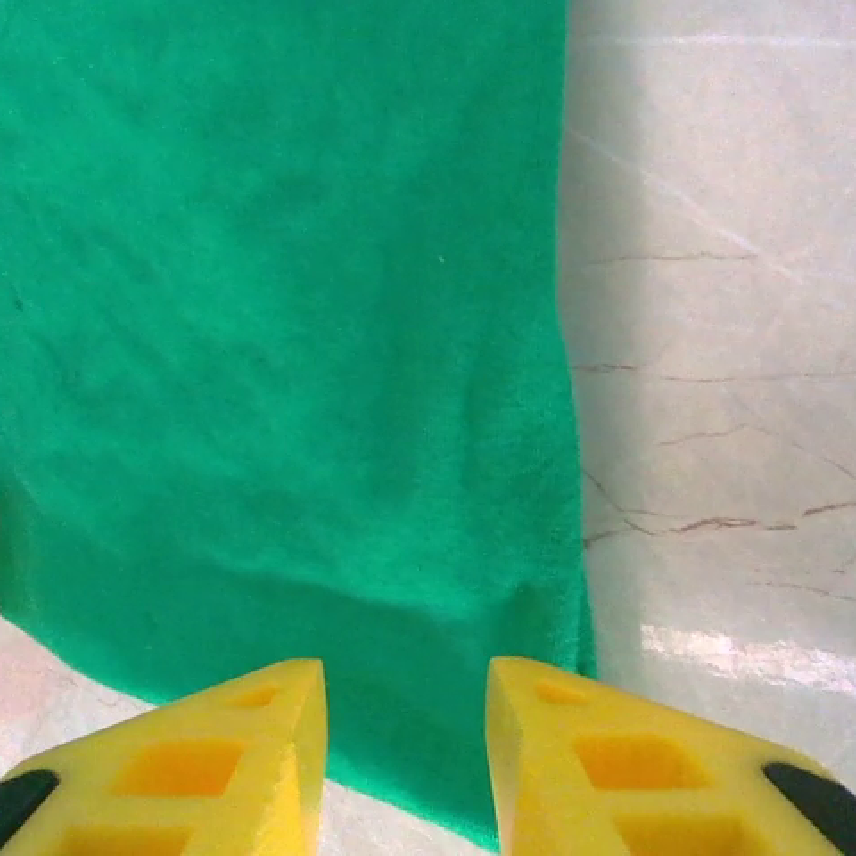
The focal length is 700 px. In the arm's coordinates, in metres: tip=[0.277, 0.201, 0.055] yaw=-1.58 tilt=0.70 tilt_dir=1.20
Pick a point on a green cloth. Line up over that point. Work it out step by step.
Green cloth: pixel (236, 241)
Where the gripper would land: (535, 594)
Gap right in the image: about -0.068 m
Gap up in the image: about 0.061 m
Image right, in the arm's axes = (cos(yaw), sin(yaw)) = (cos(-1.58), sin(-1.58)) = (-0.009, -1.000)
Image up, in the arm's axes = (-sin(yaw), cos(yaw)) = (1.000, -0.009)
Move = gap right * image right + gap up * image up = -0.068 * (-0.009, -1.000) + 0.061 * (1.000, -0.009) = (0.062, 0.067) m
Goal = tip + move = (0.277, 0.201) + (0.062, 0.067) = (0.339, 0.268) m
Distance to move = sqrt(0.062^2 + 0.067^2) = 0.091 m
Already lined up (within 0.02 m)? 0.091 >= 0.02, so no
